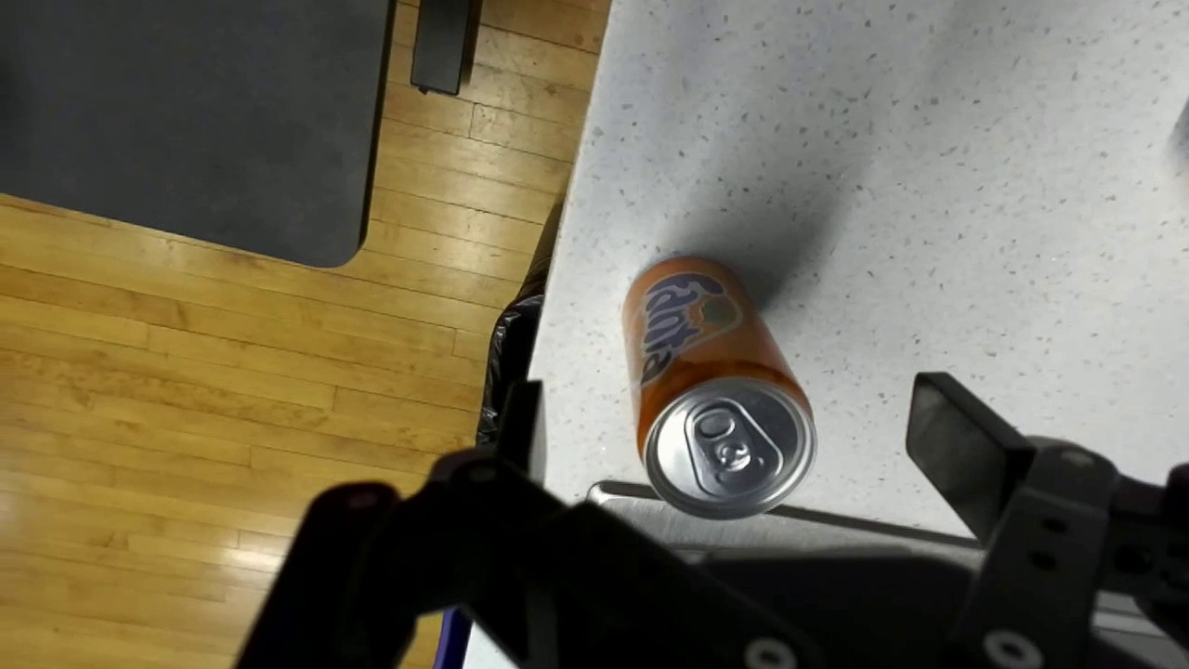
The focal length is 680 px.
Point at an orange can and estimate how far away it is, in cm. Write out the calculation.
Pixel: (725, 416)
Edge pixels: (633, 396), (793, 377)
Apparent span = √((793 − 633)² + (396 − 377)²) = 161 px
Physical span ≈ 5.5 cm
Distance = focal length × physical span / apparent span = 680 × 5.5 / 161 = 23.2 cm
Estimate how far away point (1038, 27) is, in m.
0.250
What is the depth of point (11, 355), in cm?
118.1
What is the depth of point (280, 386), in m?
1.209
